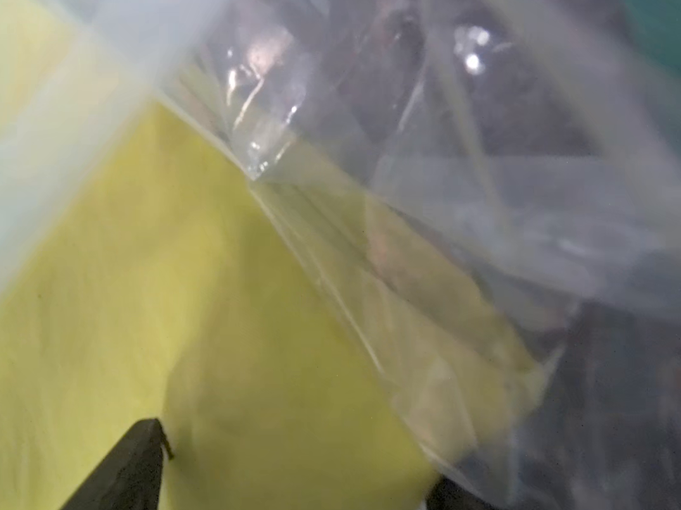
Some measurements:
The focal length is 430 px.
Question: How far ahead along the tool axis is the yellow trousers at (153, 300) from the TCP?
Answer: about 0.8 inches

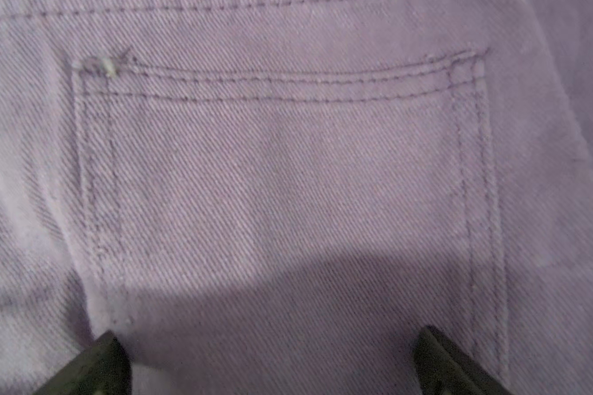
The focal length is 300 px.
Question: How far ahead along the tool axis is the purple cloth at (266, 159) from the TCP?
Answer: about 0.8 inches

